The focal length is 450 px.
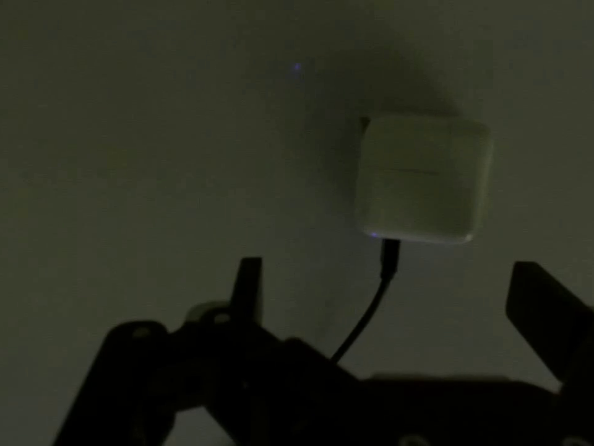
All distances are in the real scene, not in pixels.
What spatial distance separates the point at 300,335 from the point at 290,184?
74 millimetres

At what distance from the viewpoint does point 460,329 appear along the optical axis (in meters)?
0.207

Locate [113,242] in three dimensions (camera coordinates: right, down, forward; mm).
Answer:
(-85, 9, 213)

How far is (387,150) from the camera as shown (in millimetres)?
157

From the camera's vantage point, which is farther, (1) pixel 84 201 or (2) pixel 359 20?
(1) pixel 84 201

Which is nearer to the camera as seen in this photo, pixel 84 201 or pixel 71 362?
pixel 84 201

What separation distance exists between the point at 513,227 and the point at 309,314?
0.098 meters

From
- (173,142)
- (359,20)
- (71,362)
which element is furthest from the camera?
(71,362)

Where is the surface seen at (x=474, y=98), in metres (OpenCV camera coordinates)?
(0.070, -0.049, 0.178)

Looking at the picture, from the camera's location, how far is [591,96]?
0.174 m

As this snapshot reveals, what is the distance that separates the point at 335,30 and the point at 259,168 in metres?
0.063

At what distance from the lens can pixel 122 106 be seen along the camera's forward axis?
19.3cm

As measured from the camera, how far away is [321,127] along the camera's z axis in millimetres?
187

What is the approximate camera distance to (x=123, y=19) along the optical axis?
18.2 cm

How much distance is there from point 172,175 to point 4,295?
0.109 m

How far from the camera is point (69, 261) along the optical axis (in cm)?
21.8

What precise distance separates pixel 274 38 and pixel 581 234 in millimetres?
151

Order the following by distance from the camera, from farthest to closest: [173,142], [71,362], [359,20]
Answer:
[71,362], [173,142], [359,20]

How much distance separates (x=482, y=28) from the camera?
6.71 inches

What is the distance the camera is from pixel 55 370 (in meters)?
0.238

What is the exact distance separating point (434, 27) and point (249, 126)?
0.268 feet

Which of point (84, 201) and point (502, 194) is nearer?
point (502, 194)

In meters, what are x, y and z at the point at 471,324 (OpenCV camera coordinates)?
(0.080, 0.047, 0.206)
